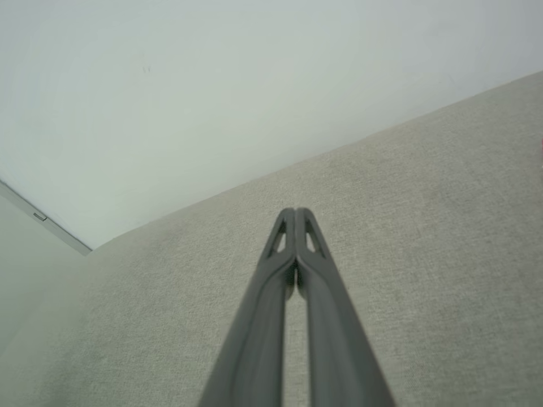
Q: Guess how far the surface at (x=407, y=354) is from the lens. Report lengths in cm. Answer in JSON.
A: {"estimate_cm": 17.5}
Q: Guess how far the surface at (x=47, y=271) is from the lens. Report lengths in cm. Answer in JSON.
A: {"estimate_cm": 92.3}
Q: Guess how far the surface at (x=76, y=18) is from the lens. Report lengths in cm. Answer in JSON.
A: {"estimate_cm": 55.6}
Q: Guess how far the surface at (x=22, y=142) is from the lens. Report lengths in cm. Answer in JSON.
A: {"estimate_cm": 78.0}
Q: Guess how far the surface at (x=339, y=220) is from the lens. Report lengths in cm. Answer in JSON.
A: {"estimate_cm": 29.6}
